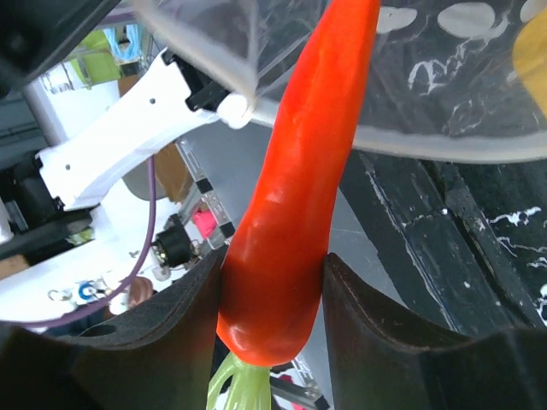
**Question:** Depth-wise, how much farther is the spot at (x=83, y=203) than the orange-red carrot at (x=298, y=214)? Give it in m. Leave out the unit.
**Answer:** 0.27

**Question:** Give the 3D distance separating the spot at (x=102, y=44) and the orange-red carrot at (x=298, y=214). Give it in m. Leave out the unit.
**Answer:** 0.75

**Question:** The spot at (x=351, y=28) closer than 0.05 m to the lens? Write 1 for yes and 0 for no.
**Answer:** 0

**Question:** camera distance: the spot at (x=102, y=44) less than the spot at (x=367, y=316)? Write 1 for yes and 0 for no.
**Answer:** 0

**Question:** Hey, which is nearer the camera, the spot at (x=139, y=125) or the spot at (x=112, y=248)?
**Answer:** spot at (x=139, y=125)

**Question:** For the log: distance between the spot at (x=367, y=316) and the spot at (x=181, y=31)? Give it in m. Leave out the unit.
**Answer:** 0.13

